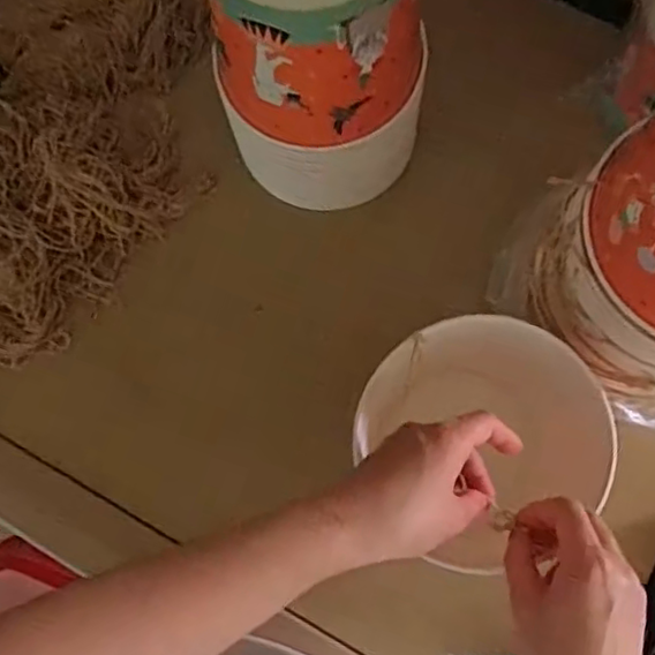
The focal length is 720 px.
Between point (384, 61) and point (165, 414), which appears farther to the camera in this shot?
point (165, 414)

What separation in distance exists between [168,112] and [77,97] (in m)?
0.078

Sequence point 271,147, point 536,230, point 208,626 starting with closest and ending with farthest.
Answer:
point 208,626 < point 536,230 < point 271,147

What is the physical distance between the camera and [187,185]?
0.638 metres

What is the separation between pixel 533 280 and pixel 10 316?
0.422 metres

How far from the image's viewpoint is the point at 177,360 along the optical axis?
2.164 feet

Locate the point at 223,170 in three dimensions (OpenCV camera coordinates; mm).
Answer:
(-93, -140, 644)

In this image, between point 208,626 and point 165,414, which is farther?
point 165,414

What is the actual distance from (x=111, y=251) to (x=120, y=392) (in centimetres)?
12.5

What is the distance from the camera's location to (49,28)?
66.2 centimetres

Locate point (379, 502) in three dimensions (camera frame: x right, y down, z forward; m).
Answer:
(0.027, 0.090, 0.368)

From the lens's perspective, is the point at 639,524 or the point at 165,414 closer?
the point at 639,524

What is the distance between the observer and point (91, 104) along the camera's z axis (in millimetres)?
641

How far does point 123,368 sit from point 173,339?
50 millimetres

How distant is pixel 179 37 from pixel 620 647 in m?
0.593

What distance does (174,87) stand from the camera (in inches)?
26.28

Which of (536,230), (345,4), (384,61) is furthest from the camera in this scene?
(536,230)

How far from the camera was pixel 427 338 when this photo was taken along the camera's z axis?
482mm

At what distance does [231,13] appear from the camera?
434mm

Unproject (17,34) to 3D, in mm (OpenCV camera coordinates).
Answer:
(-283, -268, 667)

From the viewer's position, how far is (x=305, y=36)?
1.404ft

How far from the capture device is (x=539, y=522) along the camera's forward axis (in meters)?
0.438

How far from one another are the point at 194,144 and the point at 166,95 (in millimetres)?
59
